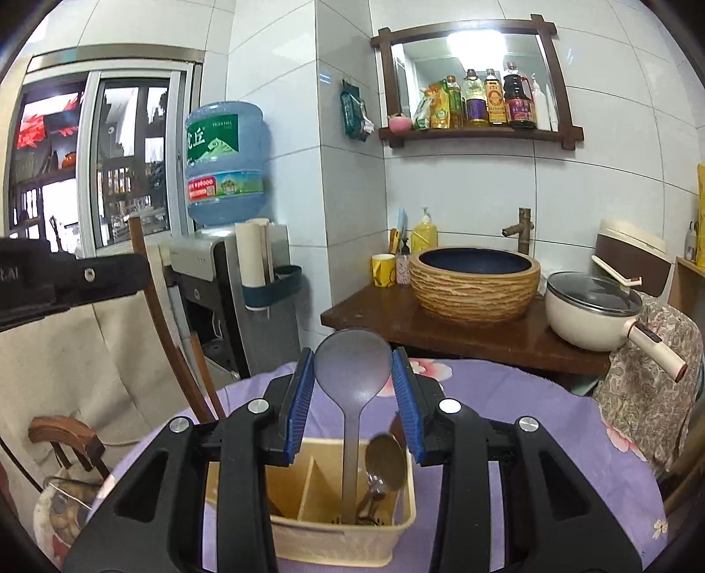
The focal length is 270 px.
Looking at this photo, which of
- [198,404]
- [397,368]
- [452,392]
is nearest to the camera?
[397,368]

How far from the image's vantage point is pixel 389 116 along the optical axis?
876 millimetres

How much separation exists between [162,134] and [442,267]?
1164 mm

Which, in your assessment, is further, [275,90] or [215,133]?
[275,90]

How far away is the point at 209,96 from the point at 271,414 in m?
1.205

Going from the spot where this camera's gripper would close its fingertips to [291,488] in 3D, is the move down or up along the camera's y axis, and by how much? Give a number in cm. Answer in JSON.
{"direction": "down", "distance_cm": 14.2}

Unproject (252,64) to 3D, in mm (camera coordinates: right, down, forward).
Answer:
(-378, -839, 726)

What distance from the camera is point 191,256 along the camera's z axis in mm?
681

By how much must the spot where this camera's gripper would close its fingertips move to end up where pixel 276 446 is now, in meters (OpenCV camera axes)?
(-0.022, 0.009, -0.065)

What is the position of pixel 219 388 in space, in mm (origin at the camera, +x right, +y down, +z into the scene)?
(-482, 377, 850)

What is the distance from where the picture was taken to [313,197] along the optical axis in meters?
0.758

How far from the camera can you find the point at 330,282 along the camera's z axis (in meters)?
0.819

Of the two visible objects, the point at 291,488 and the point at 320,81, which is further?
the point at 320,81

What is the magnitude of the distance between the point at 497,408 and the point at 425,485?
0.181m

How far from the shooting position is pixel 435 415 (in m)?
0.075

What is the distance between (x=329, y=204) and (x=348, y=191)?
10.9 centimetres

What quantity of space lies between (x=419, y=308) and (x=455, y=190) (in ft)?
1.558

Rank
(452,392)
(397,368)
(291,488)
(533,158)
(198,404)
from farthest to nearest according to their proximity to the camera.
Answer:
(533,158), (452,392), (291,488), (198,404), (397,368)

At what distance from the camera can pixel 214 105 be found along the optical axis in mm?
581

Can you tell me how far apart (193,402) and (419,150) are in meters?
1.046

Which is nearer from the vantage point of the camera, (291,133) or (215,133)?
(215,133)

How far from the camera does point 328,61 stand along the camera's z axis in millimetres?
644

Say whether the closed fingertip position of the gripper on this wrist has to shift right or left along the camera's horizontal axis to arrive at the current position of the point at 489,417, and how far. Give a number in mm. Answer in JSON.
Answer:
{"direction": "right", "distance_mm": 209}

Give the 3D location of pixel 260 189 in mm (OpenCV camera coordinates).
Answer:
(-285, -298, 780)

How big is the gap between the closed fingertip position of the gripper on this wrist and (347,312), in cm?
65.0

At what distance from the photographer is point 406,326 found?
66.5 centimetres

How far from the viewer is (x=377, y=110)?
927 millimetres
